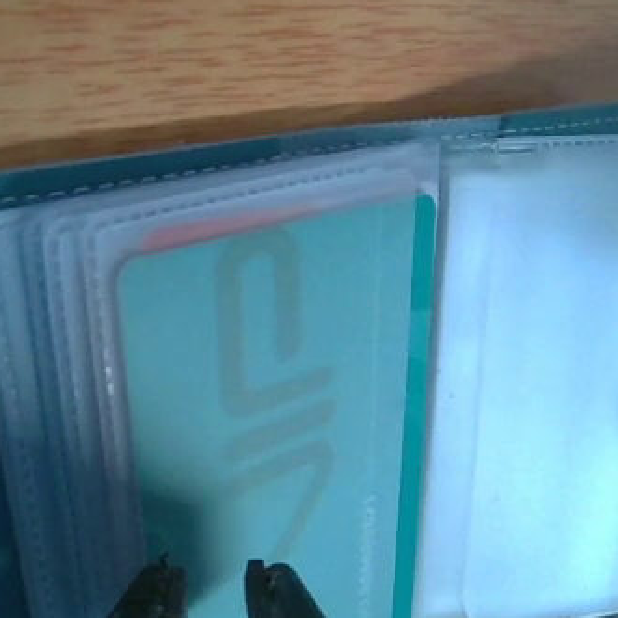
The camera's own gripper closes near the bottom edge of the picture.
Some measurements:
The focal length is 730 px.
lateral correction for the teal card at pixel <274, 375> - right 0.7 cm
fingertip plane to the teal card at pixel <274, 375> - 1.4 cm
Fingers up or down in cam image for the teal card at pixel <274, 375> - up
